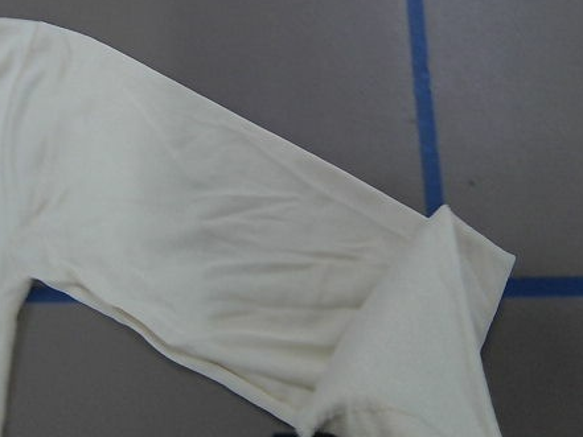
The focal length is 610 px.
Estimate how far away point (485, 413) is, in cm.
22.9
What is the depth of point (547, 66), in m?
0.357
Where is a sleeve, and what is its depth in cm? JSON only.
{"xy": [339, 306], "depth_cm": 33.3}
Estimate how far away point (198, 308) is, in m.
0.348
